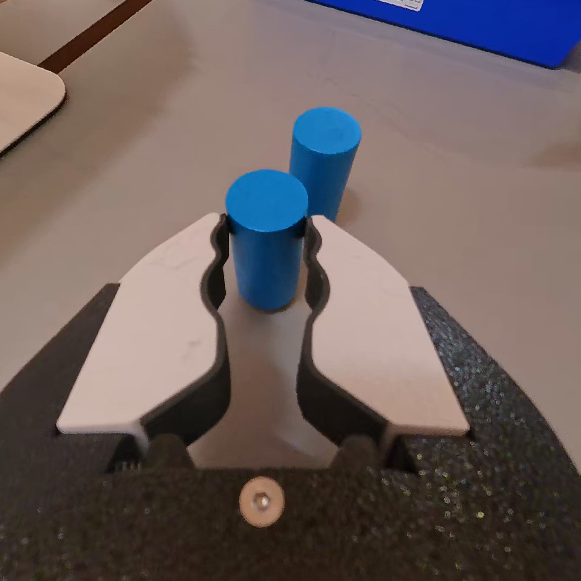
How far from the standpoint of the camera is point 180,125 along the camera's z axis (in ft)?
0.75

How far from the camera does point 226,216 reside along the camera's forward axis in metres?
0.12

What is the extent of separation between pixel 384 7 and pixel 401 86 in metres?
0.09

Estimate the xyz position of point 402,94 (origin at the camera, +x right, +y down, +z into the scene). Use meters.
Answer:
(0.080, -0.144, 0.256)

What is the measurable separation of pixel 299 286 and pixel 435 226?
86mm

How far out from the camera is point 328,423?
76 mm

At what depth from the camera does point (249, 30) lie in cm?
27.8

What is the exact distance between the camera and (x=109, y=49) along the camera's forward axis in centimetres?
25.6

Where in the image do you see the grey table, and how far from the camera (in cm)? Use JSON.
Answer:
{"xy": [442, 239], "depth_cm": 20.6}

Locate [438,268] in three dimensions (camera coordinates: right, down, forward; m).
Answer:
(0.077, -0.014, 0.198)

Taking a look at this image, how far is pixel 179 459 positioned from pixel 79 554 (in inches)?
0.63

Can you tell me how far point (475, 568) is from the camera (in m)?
0.05

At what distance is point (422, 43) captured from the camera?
285mm

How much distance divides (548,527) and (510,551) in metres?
0.01

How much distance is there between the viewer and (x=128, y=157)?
0.700 ft
